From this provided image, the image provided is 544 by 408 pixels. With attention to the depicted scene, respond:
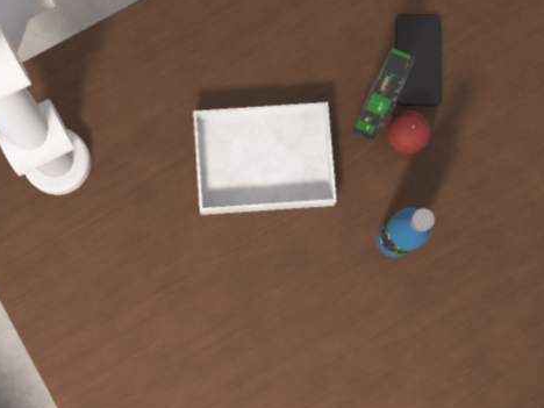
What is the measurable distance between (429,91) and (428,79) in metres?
0.020

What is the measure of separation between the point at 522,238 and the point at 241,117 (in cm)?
50.2

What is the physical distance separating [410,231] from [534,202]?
31.3cm

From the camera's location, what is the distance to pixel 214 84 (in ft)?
5.068

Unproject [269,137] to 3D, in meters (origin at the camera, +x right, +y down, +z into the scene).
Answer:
(-0.005, -0.109, 1.531)

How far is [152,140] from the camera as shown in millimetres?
1526

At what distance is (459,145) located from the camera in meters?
1.546

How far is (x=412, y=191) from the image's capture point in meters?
1.531

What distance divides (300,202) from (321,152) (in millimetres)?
105

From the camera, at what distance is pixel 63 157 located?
140.5cm

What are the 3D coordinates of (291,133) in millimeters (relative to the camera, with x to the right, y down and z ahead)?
(32, -117, 1534)

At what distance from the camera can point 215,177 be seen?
59.74 inches

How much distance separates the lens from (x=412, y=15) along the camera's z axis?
156.8cm

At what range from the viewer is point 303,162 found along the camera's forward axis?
1528 millimetres

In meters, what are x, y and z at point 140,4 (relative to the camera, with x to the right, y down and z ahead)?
(-0.222, -0.337, 1.561)

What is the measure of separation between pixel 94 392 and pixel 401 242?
53.8cm

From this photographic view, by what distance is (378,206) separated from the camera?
5.002ft
